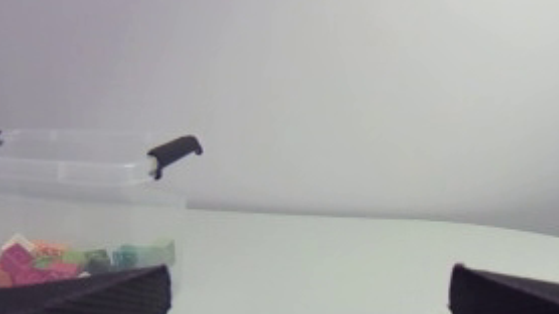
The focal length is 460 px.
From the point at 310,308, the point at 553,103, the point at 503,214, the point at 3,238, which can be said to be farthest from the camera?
the point at 503,214

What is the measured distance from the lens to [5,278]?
0.41m

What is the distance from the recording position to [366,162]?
2.593ft

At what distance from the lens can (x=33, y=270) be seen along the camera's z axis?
393mm

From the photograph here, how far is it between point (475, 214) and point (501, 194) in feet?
0.20

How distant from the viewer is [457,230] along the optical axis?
0.72 m

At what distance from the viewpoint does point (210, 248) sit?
25.34 inches

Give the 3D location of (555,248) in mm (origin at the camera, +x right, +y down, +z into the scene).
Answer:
(434, 146, 619)

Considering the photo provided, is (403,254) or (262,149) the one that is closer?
(403,254)

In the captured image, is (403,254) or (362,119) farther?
(362,119)

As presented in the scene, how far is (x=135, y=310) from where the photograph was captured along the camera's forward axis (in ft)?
0.27

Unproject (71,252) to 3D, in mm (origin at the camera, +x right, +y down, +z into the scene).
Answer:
(-189, 85, 377)

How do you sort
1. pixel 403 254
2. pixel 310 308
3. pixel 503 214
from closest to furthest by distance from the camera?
pixel 310 308, pixel 403 254, pixel 503 214

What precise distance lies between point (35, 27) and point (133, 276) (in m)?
0.92

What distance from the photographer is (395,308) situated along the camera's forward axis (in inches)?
18.68

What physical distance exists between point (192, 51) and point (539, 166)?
671 mm

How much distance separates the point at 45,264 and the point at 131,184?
14.3cm

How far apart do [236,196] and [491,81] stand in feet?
1.65

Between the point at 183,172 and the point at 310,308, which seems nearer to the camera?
the point at 310,308

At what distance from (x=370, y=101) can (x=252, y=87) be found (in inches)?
8.12

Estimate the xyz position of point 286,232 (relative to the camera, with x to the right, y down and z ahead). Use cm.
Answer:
(1.0, 11.8, 71.2)

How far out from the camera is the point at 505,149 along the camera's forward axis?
75.6cm

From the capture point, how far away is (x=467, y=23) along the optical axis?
72.2 cm
